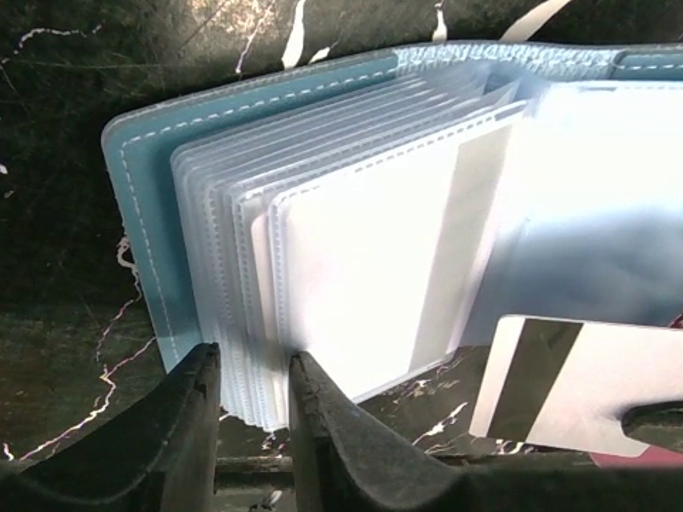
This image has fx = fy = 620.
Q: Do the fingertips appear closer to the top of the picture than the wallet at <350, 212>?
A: No.
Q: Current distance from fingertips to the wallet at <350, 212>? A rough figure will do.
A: 5 cm.
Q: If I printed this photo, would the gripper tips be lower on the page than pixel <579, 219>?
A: Yes.
